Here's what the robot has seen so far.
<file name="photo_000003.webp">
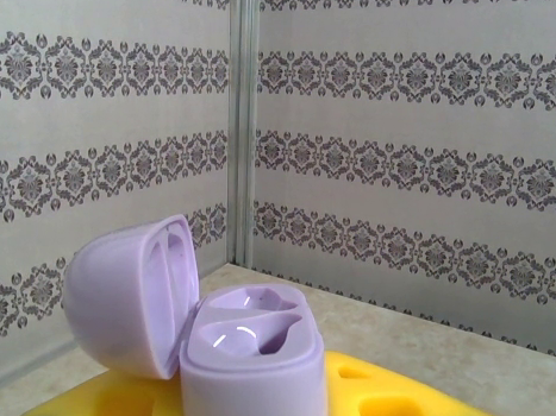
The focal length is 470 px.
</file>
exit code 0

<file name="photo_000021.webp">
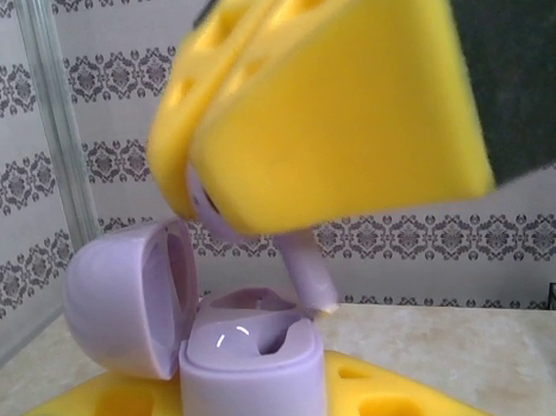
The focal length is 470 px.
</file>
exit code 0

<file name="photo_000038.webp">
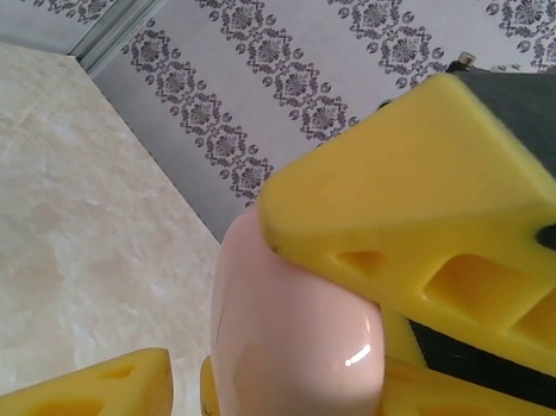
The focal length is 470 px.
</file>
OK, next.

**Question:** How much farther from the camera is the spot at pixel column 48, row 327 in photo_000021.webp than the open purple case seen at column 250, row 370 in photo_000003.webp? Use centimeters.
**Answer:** 61.4 centimetres

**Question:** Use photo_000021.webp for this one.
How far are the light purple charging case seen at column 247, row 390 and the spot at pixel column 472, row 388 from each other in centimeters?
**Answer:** around 51.4 centimetres

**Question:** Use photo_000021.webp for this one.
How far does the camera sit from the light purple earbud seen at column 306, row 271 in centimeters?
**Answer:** around 7.3 centimetres

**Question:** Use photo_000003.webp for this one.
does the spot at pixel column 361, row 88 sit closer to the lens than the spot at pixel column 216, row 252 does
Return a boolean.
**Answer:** true

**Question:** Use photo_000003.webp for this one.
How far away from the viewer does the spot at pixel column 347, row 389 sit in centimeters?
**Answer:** around 7.1 centimetres

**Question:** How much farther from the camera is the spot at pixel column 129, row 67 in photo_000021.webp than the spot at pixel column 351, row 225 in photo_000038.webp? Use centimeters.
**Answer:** 63.0 centimetres

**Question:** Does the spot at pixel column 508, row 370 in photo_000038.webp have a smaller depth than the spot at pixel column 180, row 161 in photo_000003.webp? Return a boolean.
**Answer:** true

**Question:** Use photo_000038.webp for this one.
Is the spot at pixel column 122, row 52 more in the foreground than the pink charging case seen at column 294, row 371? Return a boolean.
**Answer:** false

